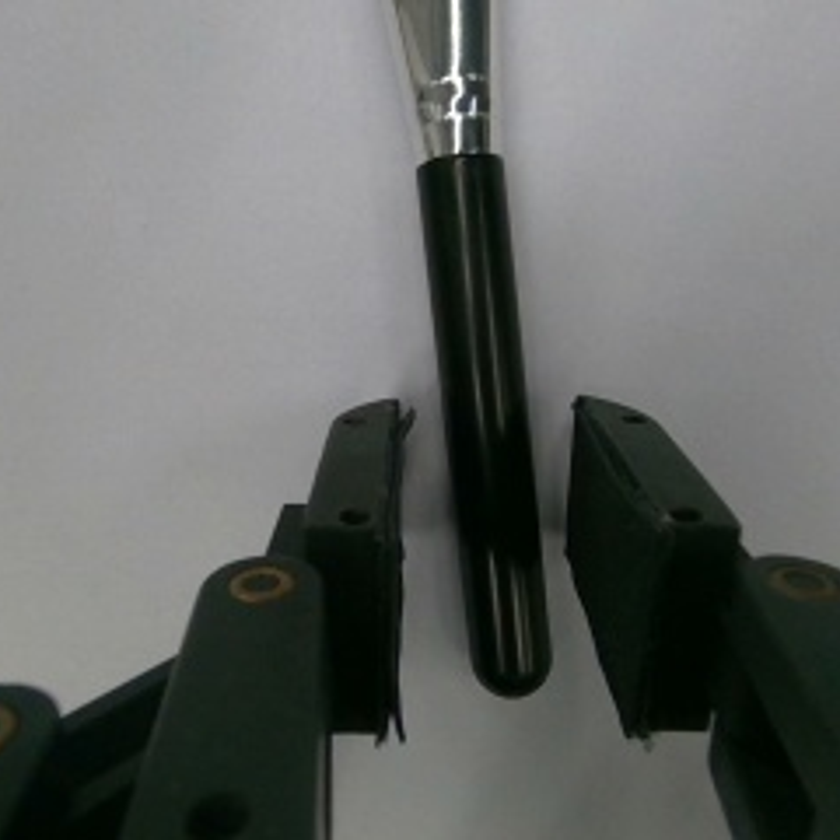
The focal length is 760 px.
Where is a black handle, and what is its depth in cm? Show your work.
Pixel: (463, 194)
Opposite edges: (458, 159), (518, 695)
Size in the image = √((518 − 458)² + (695 − 159)²) = 539 px
Physical size ≈ 7.3 cm
Depth = focal length × physical size / size in the image = 760 × 7.3 / 539 = 10.3 cm
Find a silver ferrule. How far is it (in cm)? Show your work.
Pixel: (453, 92)
Opposite edges: (404, 80), (491, 73)
Size in the image = √((491 − 404)² + (80 − 73)²) = 87 px
Physical size ≈ 1.2 cm
Depth = focal length × physical size / size in the image = 760 × 1.2 / 87 = 10.5 cm
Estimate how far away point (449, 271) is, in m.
0.101
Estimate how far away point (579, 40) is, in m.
0.105
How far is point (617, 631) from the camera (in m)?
0.081
